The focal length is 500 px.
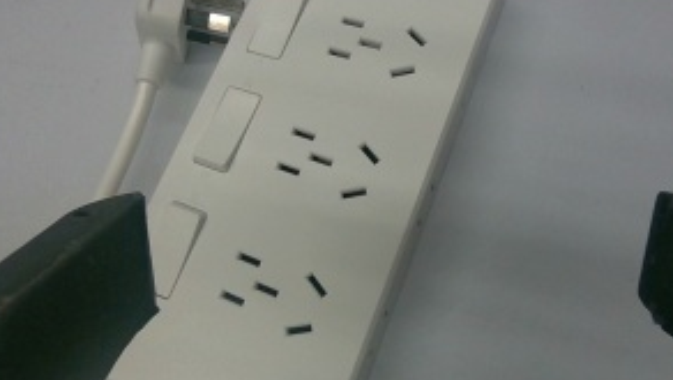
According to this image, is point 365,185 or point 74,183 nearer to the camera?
point 365,185

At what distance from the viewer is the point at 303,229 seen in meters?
0.154

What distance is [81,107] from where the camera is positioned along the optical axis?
0.213m

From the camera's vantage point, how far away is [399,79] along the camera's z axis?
161 millimetres

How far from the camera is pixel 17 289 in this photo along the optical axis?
0.061 metres

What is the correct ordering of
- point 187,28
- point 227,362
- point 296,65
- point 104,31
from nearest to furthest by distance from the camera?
1. point 227,362
2. point 296,65
3. point 187,28
4. point 104,31

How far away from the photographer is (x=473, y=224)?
168 mm

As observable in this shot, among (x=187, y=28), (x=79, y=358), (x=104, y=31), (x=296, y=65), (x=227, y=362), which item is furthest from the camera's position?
(x=104, y=31)

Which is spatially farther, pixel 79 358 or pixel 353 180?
pixel 353 180

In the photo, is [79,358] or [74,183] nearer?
[79,358]

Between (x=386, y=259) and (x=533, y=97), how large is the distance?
8.2cm

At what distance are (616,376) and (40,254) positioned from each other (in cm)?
15.4

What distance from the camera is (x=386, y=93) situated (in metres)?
0.161

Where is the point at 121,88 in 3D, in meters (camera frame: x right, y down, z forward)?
(-0.091, -0.043, 0.212)

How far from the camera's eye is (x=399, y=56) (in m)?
0.163

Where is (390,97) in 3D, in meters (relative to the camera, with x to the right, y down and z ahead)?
(0.018, -0.030, 0.160)

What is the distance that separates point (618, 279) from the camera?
155 mm

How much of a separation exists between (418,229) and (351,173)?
2.8cm

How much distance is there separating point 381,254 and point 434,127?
0.139ft

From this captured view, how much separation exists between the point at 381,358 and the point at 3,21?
230 mm

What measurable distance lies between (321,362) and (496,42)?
0.129 metres

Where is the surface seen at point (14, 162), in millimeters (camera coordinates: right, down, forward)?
(-136, -12, 212)

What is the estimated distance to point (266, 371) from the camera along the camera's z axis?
0.145 m
